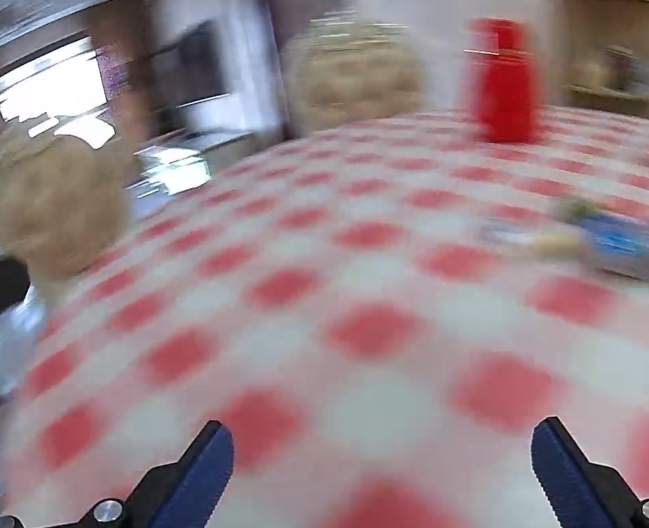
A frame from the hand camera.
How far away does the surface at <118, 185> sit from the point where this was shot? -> about 1.179 metres
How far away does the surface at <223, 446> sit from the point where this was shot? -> about 0.105 metres
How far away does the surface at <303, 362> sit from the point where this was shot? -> about 0.288 metres
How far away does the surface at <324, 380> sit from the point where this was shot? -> about 0.267 metres
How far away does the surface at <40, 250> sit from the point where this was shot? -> about 0.945 metres
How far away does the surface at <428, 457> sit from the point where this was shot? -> about 0.198 metres
